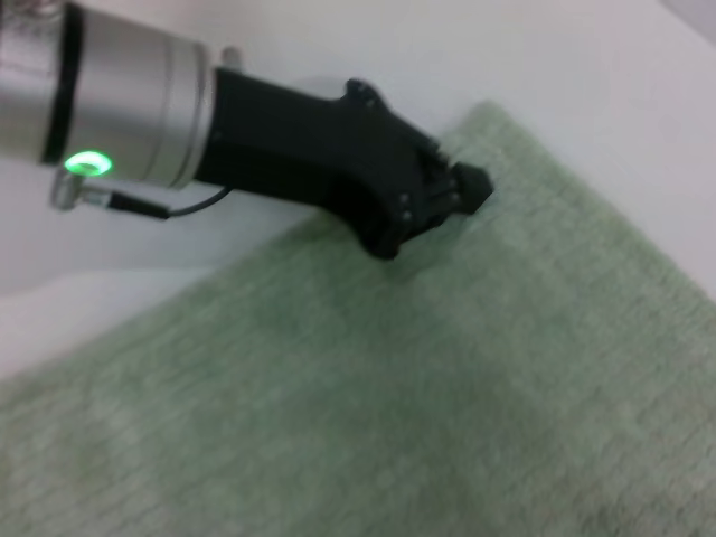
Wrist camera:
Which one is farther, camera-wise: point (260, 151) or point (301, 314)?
point (301, 314)
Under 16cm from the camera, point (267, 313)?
no
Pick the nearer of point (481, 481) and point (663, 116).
point (481, 481)
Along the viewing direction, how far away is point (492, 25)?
about 38.8cm
